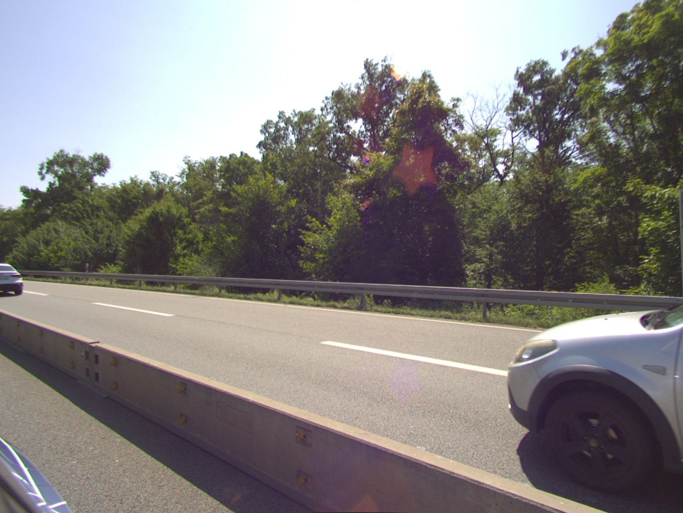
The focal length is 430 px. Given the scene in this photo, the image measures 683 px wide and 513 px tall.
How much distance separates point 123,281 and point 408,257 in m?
16.8

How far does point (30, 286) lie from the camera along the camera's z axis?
727 inches

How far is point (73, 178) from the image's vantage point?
218 feet

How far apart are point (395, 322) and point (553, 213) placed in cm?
1600

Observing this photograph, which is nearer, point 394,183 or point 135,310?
point 135,310

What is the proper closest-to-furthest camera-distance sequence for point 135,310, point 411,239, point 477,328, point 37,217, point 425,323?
point 477,328 < point 425,323 < point 135,310 < point 411,239 < point 37,217

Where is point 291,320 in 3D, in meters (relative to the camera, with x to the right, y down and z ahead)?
(-1.23, 1.55, 10.67)

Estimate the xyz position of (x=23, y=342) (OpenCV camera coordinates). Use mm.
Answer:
(-5213, 1370, 7247)

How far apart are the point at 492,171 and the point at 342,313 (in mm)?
21373

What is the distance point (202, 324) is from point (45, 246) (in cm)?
4494

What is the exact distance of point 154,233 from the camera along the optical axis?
30696 millimetres

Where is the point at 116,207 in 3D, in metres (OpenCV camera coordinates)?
(-27.47, -5.89, 53.52)

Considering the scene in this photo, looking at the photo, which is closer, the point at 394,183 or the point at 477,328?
the point at 477,328

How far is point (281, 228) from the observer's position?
24.5 m

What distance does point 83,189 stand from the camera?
221 ft

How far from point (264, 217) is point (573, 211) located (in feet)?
56.7

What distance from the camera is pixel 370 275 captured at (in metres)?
17.7

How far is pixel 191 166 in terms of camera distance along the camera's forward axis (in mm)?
51287

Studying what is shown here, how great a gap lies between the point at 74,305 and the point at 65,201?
5685 centimetres

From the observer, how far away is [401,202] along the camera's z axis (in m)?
19.2

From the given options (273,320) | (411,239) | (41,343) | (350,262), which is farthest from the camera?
(411,239)

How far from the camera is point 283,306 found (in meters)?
14.4

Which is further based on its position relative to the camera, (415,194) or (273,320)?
(415,194)
